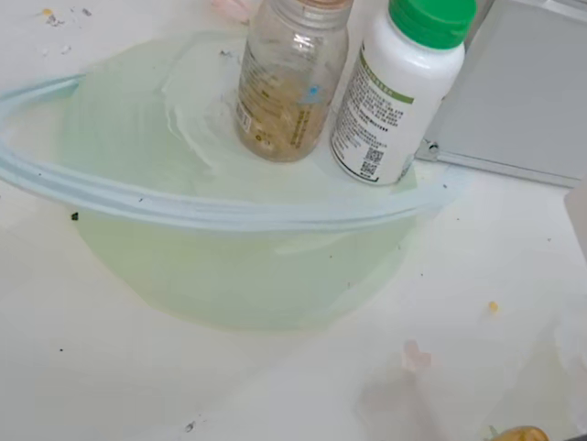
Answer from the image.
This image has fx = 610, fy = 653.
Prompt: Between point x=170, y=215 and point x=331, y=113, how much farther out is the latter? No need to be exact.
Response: 5 cm

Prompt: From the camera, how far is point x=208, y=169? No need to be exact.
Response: 35 cm

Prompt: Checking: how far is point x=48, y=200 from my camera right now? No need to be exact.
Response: 32 cm

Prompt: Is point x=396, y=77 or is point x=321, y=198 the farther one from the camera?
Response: Point x=321, y=198

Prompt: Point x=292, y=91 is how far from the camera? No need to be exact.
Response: 32 cm

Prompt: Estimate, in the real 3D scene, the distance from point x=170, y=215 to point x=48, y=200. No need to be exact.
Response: 6 cm

